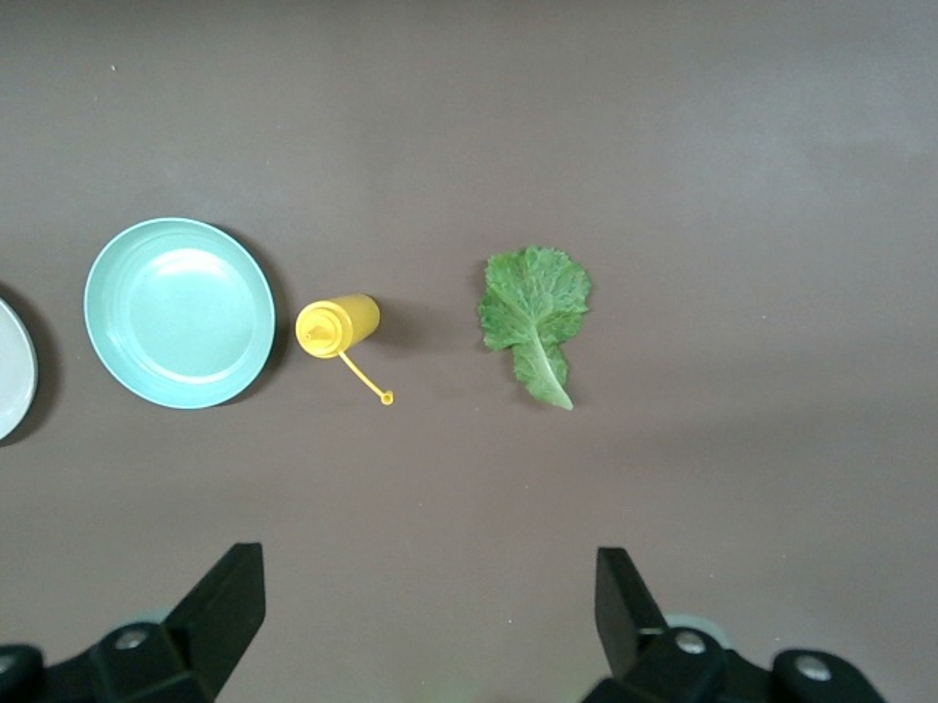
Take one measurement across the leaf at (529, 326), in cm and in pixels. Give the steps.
Actual size ≈ 13.9 cm
Endpoints: (521, 379), (543, 247)
Size in the image = √((543 - 521)² + (379 - 247)²) = 134 px
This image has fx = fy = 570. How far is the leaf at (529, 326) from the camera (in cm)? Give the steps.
Distance = focal length · actual size / size in the image = 570 · 13.9 / 134 = 59.1 cm
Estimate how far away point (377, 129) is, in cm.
57.4
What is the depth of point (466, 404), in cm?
62.4
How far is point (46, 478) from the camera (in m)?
0.644
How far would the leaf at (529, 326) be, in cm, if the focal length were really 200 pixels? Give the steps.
Distance = focal length · actual size / size in the image = 200 · 13.9 / 134 = 20.7 cm
